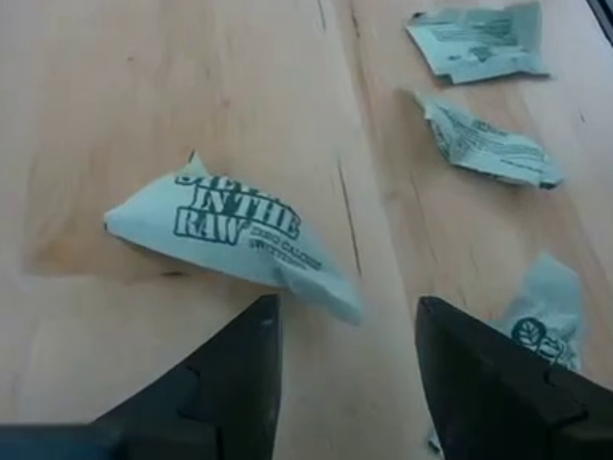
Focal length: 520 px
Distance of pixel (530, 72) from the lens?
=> 20.0 centimetres.
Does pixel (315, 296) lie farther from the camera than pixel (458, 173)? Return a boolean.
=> False
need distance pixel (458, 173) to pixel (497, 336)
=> 8.5 centimetres.
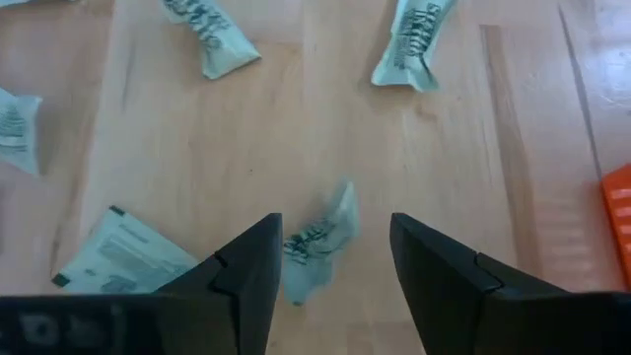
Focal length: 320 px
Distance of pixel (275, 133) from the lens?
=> 13.9 centimetres.
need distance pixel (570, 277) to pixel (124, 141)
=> 19.3 centimetres.
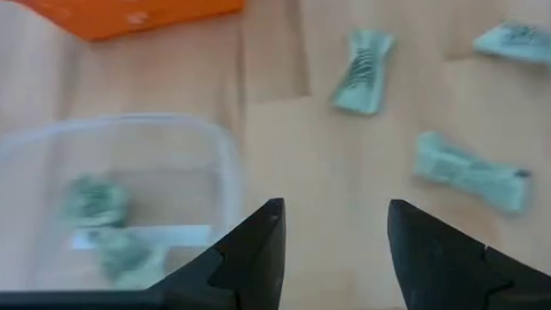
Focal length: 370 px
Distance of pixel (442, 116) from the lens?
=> 21.3 centimetres.
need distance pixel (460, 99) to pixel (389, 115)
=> 4.5 centimetres.
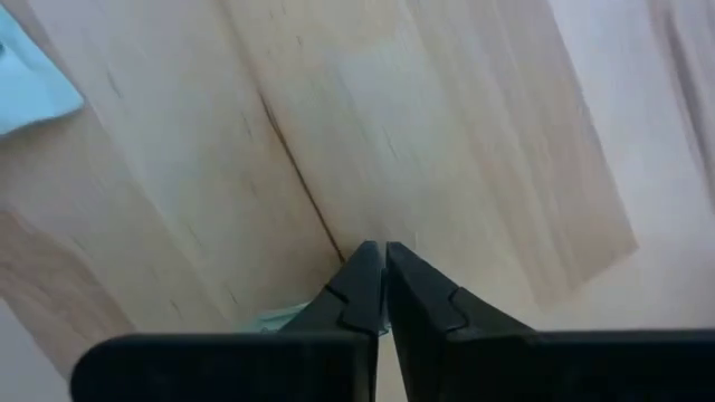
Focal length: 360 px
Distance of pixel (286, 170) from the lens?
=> 10.4 centimetres.
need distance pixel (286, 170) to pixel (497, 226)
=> 6.9 centimetres.
